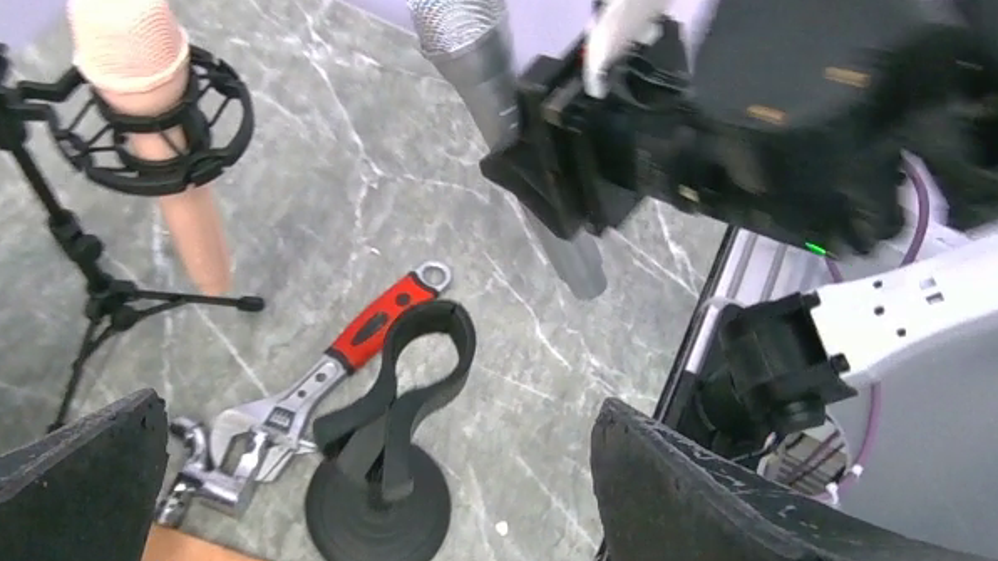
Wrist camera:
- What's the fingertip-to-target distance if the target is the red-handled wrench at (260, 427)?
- It measures 42.6 cm.
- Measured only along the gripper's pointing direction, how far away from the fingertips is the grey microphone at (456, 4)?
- 29.2 cm in the pointing direction.
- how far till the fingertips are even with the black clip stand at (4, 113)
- The black clip stand at (4, 113) is 22.9 cm ahead.
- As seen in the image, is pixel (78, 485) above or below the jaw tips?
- Pixel (78, 485) appears below the jaw tips in the image.
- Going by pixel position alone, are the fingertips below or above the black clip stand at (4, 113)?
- The fingertips appear below the black clip stand at (4, 113) in the photo.
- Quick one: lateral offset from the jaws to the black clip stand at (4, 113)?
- Something like 20.1 cm left.
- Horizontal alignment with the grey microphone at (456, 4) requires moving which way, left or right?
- For the grey microphone at (456, 4), it's right.
